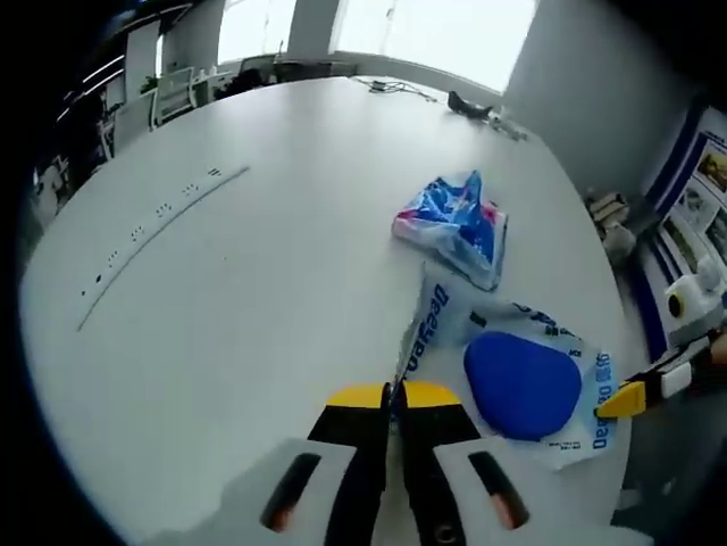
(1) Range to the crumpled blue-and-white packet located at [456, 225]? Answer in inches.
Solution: 7.3 in
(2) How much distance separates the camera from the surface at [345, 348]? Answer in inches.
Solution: 5.7 in
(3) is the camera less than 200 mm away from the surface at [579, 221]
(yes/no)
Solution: no
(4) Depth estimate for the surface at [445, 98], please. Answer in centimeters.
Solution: 96.8 cm
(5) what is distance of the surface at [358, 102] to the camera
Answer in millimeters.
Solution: 516 mm
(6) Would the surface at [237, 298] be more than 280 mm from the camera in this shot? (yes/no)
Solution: no
